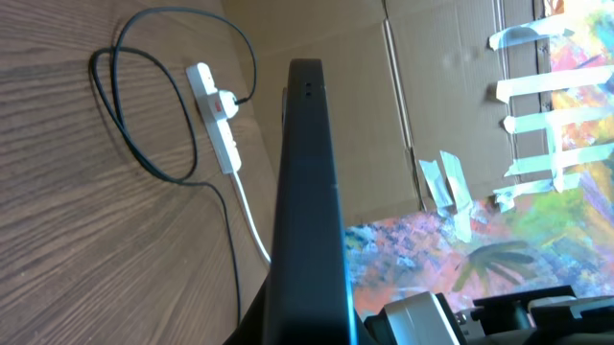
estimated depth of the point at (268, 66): 93 cm
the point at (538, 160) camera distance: 98 cm
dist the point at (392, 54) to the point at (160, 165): 75 cm
